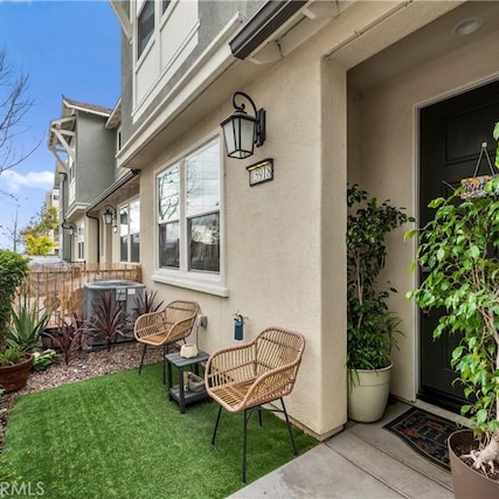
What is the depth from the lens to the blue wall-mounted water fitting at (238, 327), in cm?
337.9
